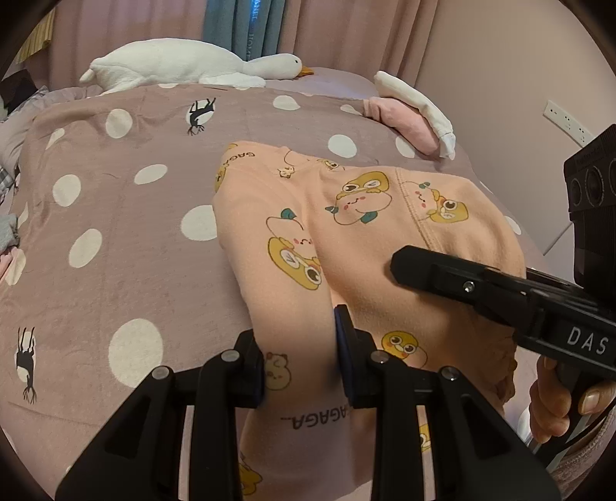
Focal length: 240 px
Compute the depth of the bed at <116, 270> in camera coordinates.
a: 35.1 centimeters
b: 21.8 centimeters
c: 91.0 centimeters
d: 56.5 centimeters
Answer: b: 21.8 centimeters
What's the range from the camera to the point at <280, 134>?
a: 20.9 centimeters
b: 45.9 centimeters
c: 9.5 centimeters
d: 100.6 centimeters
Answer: b: 45.9 centimeters
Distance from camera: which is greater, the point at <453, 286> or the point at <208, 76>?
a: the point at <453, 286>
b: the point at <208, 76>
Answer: b: the point at <208, 76>
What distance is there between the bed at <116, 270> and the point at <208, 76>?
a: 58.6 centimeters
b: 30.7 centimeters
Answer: a: 58.6 centimeters
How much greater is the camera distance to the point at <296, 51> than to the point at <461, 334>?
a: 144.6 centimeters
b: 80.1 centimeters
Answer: b: 80.1 centimeters
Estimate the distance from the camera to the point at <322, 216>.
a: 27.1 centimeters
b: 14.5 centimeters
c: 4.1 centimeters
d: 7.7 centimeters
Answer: b: 14.5 centimeters
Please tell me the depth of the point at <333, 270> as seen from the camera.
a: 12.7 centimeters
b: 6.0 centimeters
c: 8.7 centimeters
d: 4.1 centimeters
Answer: a: 12.7 centimeters
